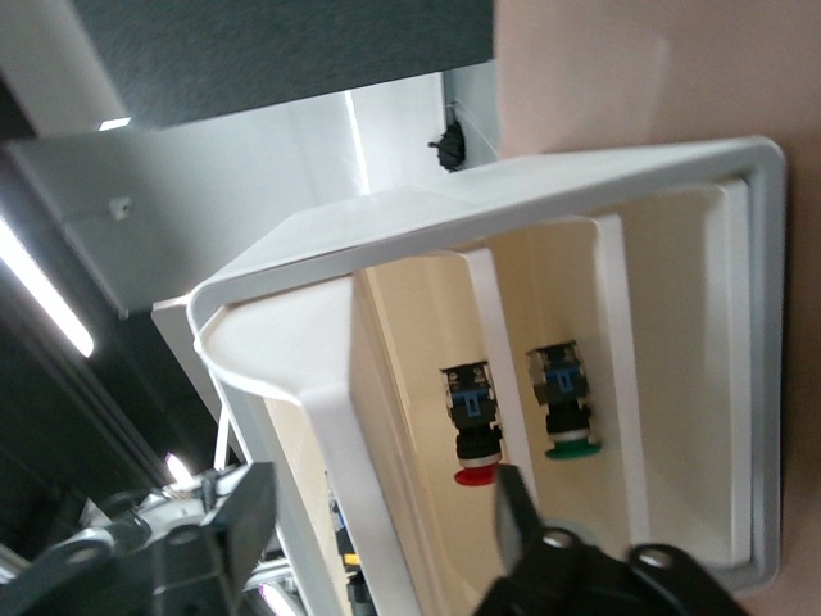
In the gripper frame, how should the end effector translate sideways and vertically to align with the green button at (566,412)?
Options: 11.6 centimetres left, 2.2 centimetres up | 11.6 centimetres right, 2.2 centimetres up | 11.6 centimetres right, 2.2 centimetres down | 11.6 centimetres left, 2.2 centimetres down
11.6 centimetres right, 2.2 centimetres down
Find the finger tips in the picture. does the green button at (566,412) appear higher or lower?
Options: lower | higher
higher
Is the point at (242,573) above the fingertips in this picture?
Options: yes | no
no
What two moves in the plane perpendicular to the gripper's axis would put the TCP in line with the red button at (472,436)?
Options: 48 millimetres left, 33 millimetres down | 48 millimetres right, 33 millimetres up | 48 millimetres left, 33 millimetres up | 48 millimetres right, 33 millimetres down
48 millimetres right, 33 millimetres down
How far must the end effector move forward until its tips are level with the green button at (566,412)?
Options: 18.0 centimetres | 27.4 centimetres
18.0 centimetres
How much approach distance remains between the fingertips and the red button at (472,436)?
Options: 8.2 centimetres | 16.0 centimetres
16.0 centimetres
